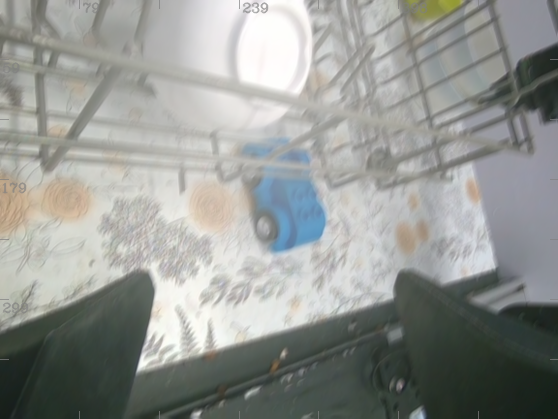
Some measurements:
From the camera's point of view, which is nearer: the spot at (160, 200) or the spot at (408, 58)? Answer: the spot at (160, 200)
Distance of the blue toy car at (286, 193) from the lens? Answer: about 336 millimetres
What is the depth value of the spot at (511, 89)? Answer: about 485 millimetres
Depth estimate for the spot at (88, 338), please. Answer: about 98 millimetres
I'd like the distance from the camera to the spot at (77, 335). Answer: about 92 millimetres
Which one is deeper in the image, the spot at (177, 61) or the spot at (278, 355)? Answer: the spot at (278, 355)
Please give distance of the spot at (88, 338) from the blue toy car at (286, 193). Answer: about 247 millimetres
